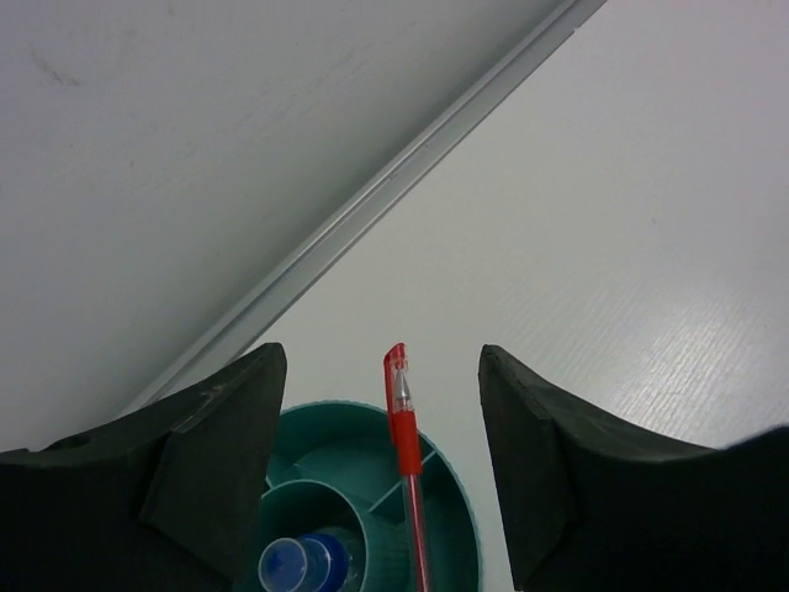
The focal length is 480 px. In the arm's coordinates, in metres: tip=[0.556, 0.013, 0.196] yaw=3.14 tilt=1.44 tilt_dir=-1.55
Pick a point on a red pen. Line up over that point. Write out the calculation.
Red pen: at (401, 413)
Going straight down, the gripper lands at: (431, 440)
Error right in the image ~ -0.012 m
Error up in the image ~ 0.011 m
Image right, in the arm's axes = (cos(yaw), sin(yaw)) = (cos(3.14), sin(3.14)) = (-1.000, 0.002)
Image up, in the arm's axes = (-sin(yaw), cos(yaw)) = (-0.002, -1.000)
Move = error right * image right + error up * image up = -0.012 * (-1.000, 0.002) + 0.011 * (-0.002, -1.000) = (0.012, -0.011) m
Target = tip + move = (0.556, 0.013) + (0.012, -0.011) = (0.568, 0.002) m
Distance to move = sqrt(0.012**2 + (-0.011)**2) = 0.016 m
Lined up before moving (within 0.02 m)? 0.016 < 0.02, so yes
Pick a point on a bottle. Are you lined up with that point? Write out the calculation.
Bottle: at (322, 560)
Going straight down, the gripper lands at: (431, 440)
Error right in the image ~ -0.035 m
Error up in the image ~ -0.053 m
Image right, in the arm's axes = (cos(yaw), sin(yaw)) = (cos(3.14), sin(3.14)) = (-1.000, 0.002)
Image up, in the arm's axes = (-sin(yaw), cos(yaw)) = (-0.002, -1.000)
Move = error right * image right + error up * image up = -0.035 * (-1.000, 0.002) + (-0.053) * (-0.002, -1.000) = (0.035, 0.053) m
Target = tip + move = (0.556, 0.013) + (0.035, 0.053) = (0.591, 0.066) m
Distance to move = sqrt(0.035**2 + 0.053**2) = 0.064 m
Lined up (within 0.02 m)? 0.064 >= 0.02, so no
